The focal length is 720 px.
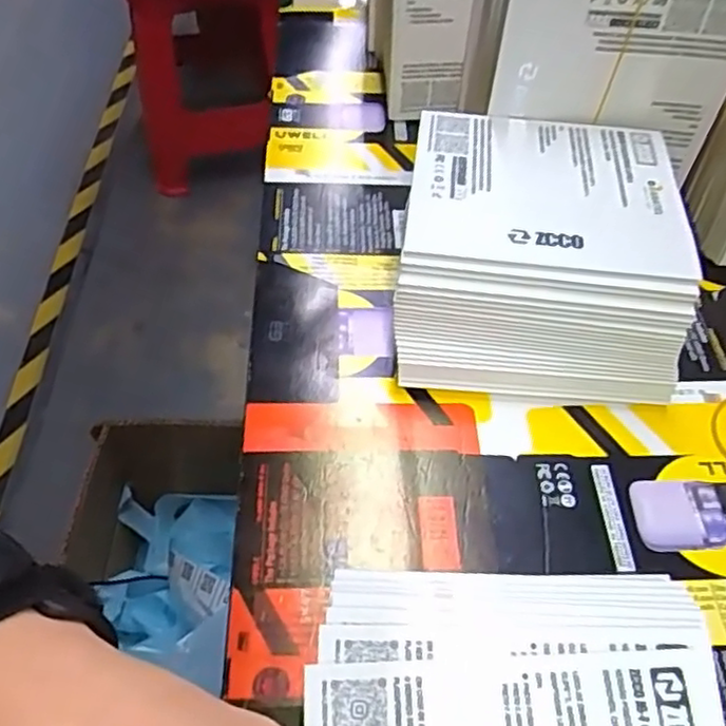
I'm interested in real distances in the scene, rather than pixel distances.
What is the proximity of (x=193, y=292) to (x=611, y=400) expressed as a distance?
1255 mm

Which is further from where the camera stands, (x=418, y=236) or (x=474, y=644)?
(x=418, y=236)

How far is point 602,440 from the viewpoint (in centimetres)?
31.1

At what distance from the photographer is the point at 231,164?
157.7 cm

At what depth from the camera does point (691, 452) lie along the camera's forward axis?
1.015ft

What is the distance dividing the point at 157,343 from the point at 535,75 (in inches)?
43.92

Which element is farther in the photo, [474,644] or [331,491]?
[331,491]

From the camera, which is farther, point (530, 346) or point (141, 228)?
point (141, 228)

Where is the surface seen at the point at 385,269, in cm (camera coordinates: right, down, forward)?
(1.2, -4.8, 37.1)

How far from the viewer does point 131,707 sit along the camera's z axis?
16.8 cm

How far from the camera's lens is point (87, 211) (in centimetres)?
160.0

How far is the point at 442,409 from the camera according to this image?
0.320m

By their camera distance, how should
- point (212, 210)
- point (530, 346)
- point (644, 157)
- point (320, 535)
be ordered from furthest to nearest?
point (212, 210) → point (644, 157) → point (530, 346) → point (320, 535)

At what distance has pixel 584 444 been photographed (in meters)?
0.309

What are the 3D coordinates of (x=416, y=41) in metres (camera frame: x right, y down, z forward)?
(0.031, -0.185, 0.414)

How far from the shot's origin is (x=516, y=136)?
1.179 feet

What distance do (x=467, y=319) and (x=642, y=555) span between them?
11.6 centimetres

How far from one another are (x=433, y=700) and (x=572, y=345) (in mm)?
156

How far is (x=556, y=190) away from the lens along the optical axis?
323mm

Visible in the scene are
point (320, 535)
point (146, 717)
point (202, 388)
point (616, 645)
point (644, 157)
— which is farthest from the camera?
point (202, 388)

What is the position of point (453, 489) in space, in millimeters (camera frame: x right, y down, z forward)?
(37, 52, 295)

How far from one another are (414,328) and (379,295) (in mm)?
58

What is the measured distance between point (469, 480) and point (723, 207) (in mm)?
195
